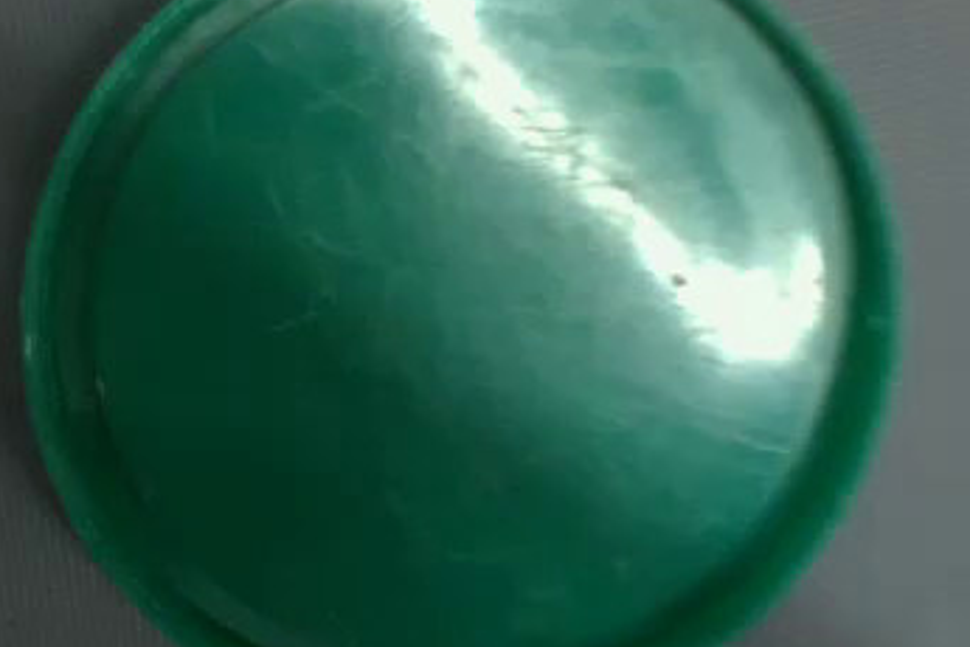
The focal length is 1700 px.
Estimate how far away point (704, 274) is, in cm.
18.0
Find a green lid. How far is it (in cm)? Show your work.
Location: (459, 265)
Edges: (23, 310), (892, 310)
Size in pixels = 892 - 23 = 869 px
Actual size: about 9.0 cm
Distance from the camera = focal length * actual size / size in pixels = 1700 * 9.0 / 869 = 17.6 cm
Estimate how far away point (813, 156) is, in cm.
17.9
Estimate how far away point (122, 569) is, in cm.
17.8
